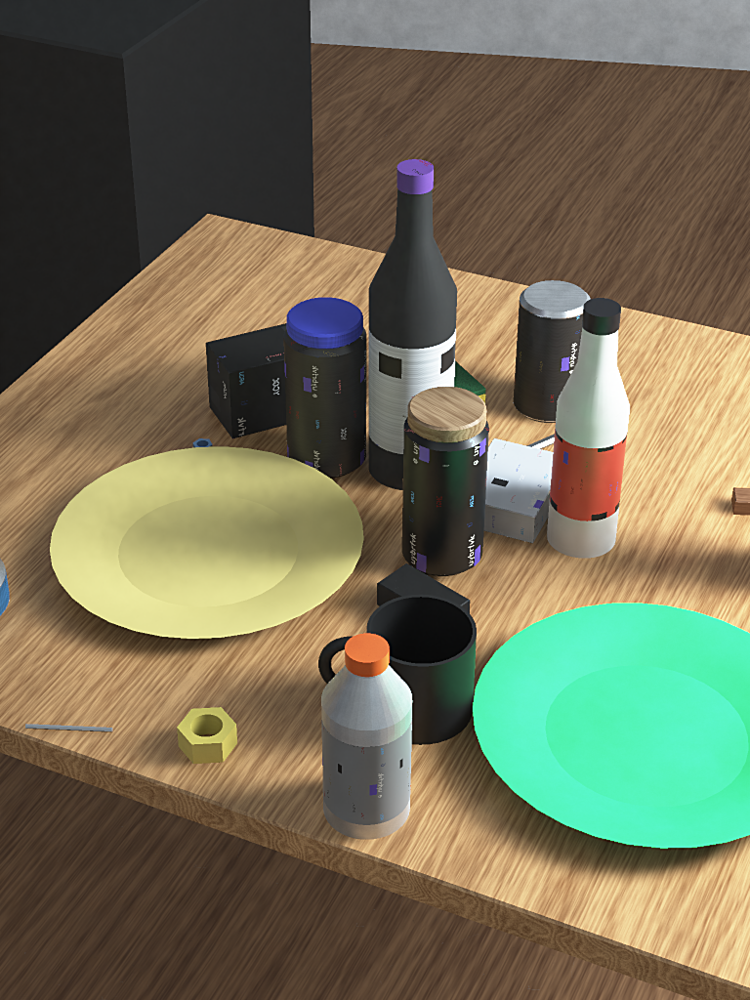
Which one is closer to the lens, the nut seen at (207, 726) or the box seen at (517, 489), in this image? nut
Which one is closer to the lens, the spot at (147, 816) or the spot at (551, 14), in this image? spot at (147, 816)
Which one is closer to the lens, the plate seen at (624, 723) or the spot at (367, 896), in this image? plate seen at (624, 723)
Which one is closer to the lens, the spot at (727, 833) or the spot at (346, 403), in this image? spot at (727, 833)
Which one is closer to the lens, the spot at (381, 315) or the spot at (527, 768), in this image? spot at (527, 768)
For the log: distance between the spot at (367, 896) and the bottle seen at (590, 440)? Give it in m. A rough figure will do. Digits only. 1.0
